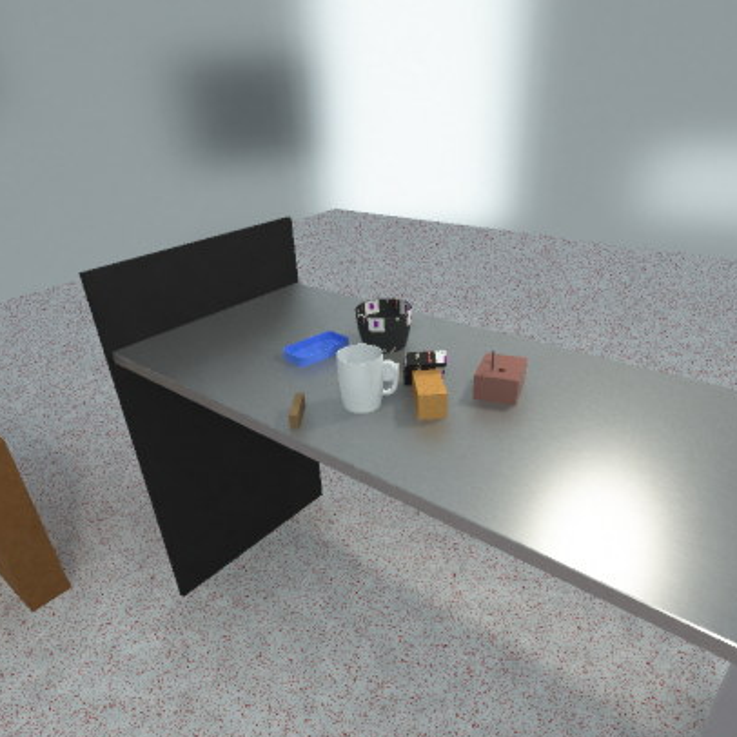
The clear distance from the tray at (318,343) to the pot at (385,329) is 2.8 centimeters.
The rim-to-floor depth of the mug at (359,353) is 10.3 centimeters.
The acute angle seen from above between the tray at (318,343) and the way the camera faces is 49 deg.
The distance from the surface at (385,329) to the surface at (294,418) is 34.9 centimeters.
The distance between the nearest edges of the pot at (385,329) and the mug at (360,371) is 17.3 centimeters.
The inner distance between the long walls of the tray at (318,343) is 7.6 centimeters.
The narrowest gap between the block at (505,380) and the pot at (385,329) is 20.9 centimeters.
